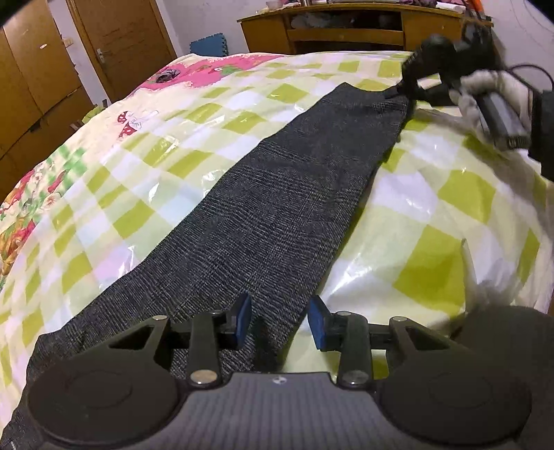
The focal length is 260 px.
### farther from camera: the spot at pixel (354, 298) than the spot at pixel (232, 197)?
No.

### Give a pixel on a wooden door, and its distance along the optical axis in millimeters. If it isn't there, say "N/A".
(121, 45), 1662 millimeters

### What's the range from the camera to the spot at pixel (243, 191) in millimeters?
270 millimeters.

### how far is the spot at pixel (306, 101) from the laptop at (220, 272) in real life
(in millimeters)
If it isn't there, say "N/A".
N/A

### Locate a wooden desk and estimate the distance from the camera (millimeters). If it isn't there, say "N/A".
(346, 31), 827 millimeters

